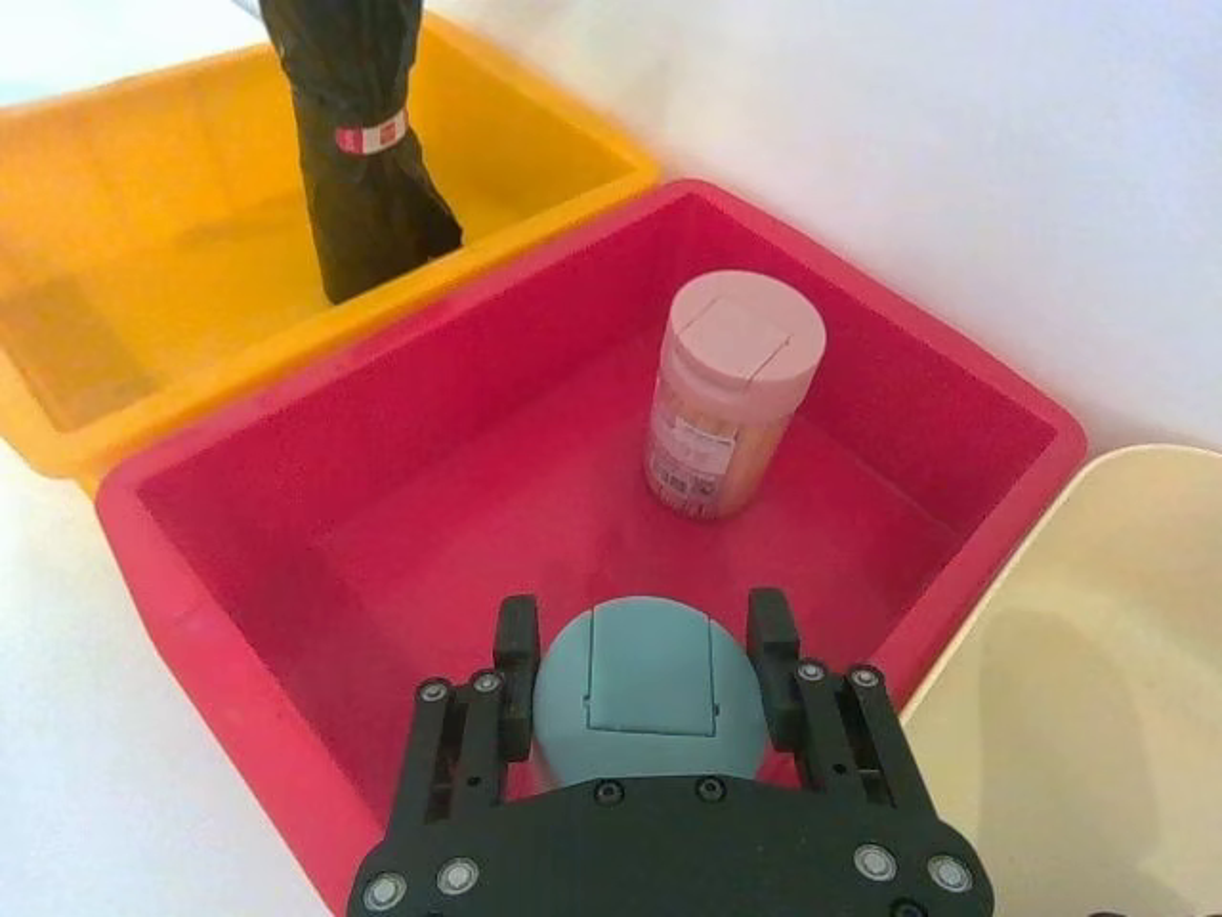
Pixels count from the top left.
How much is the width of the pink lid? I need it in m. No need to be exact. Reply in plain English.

The pink lid is roughly 0.05 meters across.

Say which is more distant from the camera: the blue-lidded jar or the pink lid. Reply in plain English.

Between the blue-lidded jar and the pink lid, the more distant from the lens is the pink lid.

